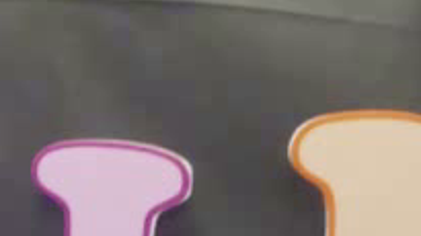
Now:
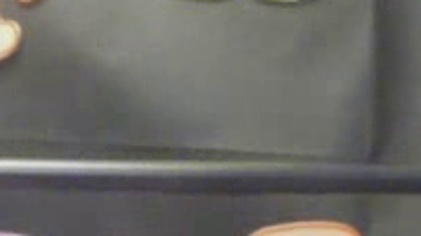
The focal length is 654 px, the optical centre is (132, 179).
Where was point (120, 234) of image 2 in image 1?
[95, 128]
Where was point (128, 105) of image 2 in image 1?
out of view
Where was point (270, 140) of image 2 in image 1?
[319, 3]
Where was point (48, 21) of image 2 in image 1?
out of view
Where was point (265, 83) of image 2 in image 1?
out of view
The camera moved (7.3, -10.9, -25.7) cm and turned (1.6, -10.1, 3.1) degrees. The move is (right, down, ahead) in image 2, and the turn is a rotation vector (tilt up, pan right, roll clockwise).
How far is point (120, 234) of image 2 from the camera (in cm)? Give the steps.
Same point in image 1: (95, 128)
Lens distortion: too large to triangulate
Depth by eye ≈ 77.8 cm
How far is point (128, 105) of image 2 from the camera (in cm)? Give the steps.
Same point in image 1: out of view, so can't triangulate
Depth by eye ≈ 79.2 cm
